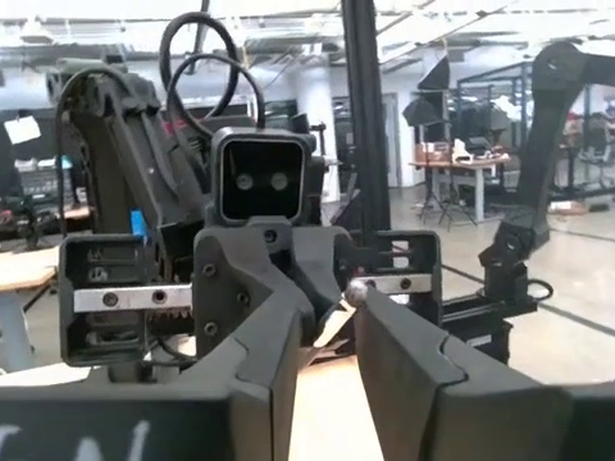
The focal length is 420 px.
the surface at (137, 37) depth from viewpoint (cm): 416.2
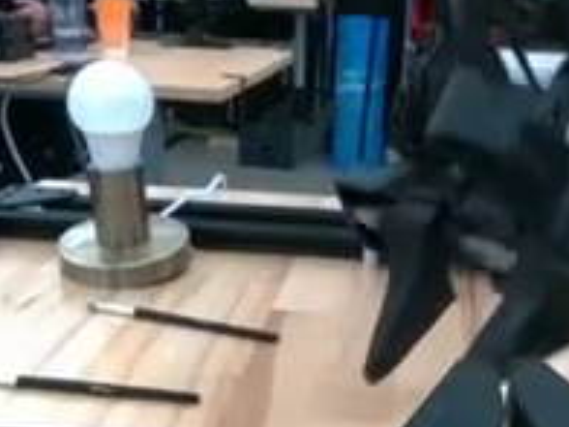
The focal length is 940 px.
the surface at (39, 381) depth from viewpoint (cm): 55.4
